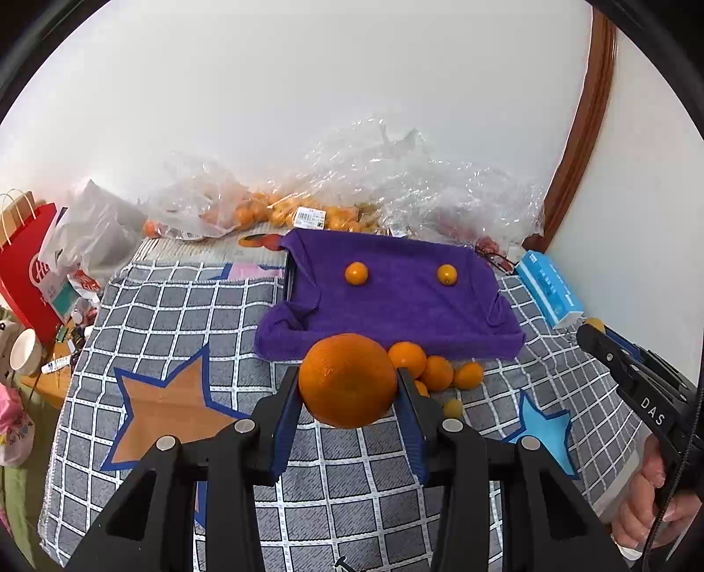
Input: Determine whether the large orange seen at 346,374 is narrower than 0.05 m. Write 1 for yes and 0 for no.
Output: 1
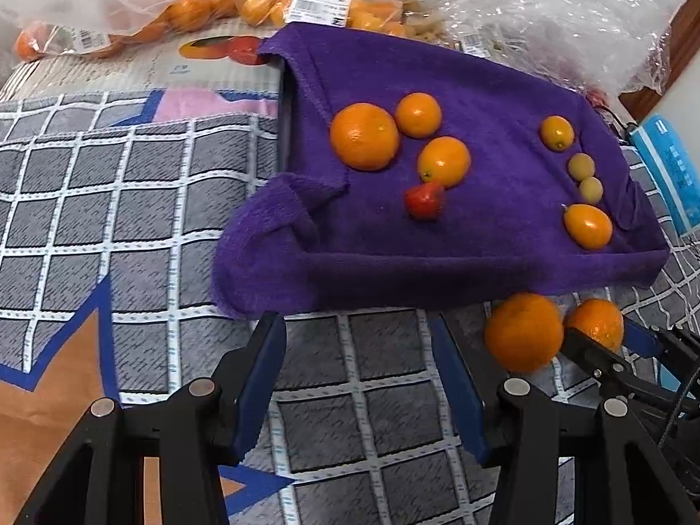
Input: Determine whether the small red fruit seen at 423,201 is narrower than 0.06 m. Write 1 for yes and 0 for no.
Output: 1
